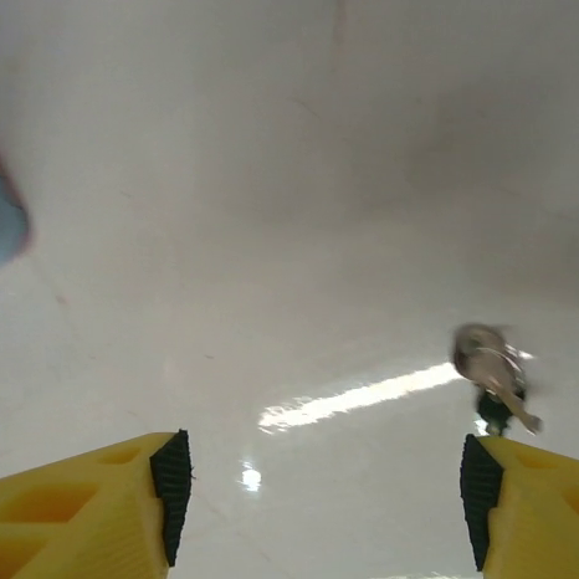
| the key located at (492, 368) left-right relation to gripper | right |
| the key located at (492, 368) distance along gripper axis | 3.9 centimeters |
